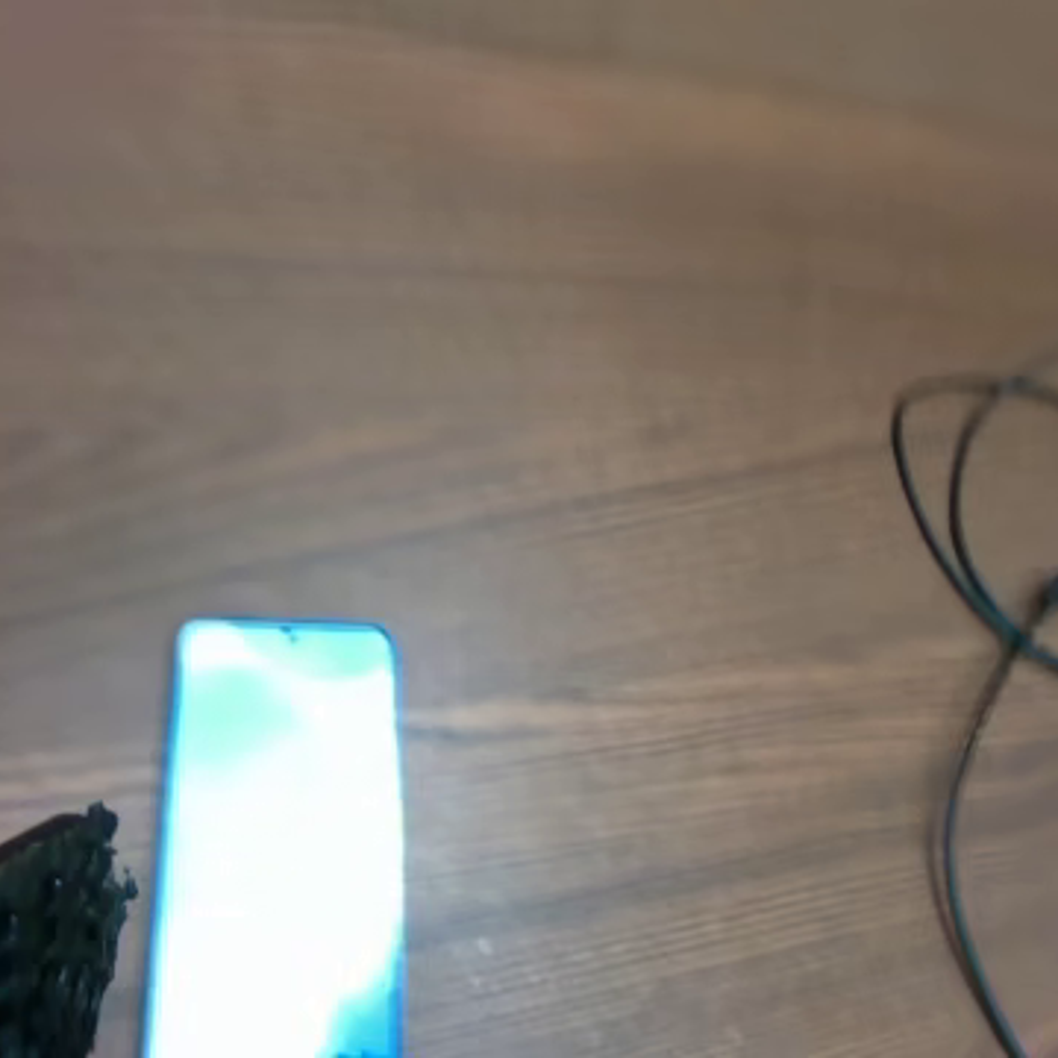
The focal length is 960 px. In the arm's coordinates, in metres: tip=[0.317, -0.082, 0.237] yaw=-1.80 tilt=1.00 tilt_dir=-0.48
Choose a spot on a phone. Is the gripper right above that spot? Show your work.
Phone: pixel (274, 944)
Where the gripper would land: (287, 981)
Error right in the image ~ -0.005 m
Error up in the image ~ 0.010 m
Image right, in the arm's axes = (cos(yaw), sin(yaw)) = (cos(-1.80), sin(-1.80)) = (-0.227, -0.974)
Image up, in the arm's axes = (-sin(yaw), cos(yaw)) = (0.974, -0.227)
Move = error right * image right + error up * image up = -0.005 * (-0.227, -0.974) + 0.010 * (0.974, -0.227) = (0.011, 0.003) m
Goal = tip + move = (0.317, -0.082) + (0.011, 0.003) = (0.328, -0.079) m
Distance to move = sqrt(0.011**2 + 0.003**2) = 0.011 m
Lined up (within 0.02 m)? 0.011 < 0.02, so yes
